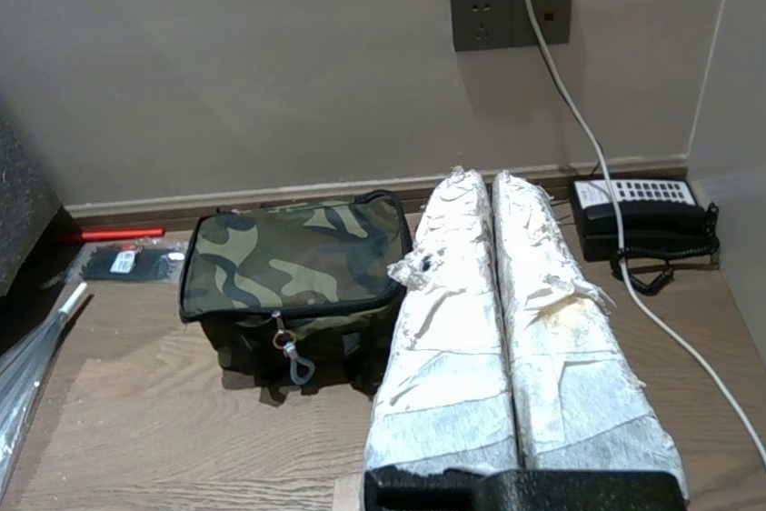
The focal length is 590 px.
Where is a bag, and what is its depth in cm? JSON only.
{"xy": [292, 295], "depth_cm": 76.9}
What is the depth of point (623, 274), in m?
0.924
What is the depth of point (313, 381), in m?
0.859
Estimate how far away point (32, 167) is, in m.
0.983
